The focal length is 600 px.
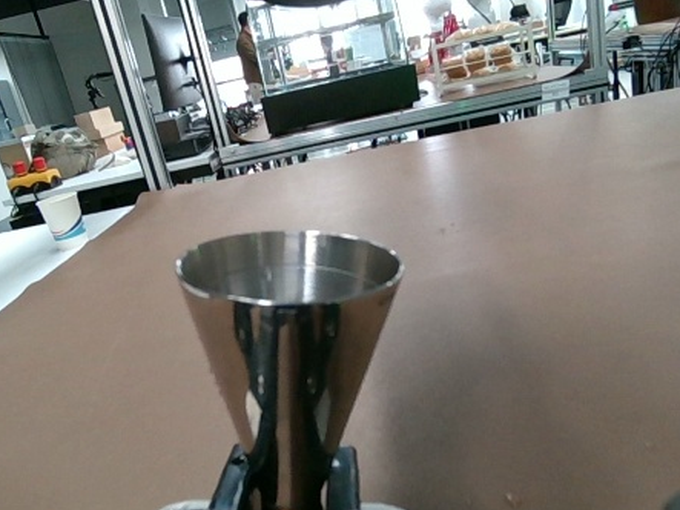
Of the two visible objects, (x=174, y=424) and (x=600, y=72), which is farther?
(x=600, y=72)

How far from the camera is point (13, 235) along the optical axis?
1208 millimetres

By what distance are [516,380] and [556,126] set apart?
83.1cm

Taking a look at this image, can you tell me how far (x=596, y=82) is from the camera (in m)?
1.80

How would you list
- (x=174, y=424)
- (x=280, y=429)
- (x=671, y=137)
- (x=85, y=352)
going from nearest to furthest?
(x=280, y=429) → (x=174, y=424) → (x=85, y=352) → (x=671, y=137)

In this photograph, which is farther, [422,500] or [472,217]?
[472,217]

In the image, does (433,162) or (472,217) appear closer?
(472,217)

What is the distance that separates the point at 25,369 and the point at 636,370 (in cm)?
48.3

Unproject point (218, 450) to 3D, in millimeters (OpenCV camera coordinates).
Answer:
(-71, 114, 342)

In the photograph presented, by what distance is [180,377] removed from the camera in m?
0.44

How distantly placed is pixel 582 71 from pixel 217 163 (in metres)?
1.14

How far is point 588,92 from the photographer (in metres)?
1.82

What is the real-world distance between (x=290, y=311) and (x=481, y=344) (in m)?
0.32

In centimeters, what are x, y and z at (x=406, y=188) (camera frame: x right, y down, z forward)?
(9.5, -9.6, 86.3)

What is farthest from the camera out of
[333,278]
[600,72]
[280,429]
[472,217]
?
[600,72]

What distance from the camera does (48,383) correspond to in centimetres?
47.9

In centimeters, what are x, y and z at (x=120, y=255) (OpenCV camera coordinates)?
(-31.1, 0.1, 83.7)

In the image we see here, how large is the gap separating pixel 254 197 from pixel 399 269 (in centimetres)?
92.6

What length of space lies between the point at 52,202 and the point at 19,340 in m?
0.46

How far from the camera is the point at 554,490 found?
262 mm

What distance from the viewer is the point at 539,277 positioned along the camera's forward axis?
1.579 feet

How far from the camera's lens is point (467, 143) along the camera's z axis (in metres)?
1.09

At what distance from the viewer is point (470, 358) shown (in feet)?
1.26
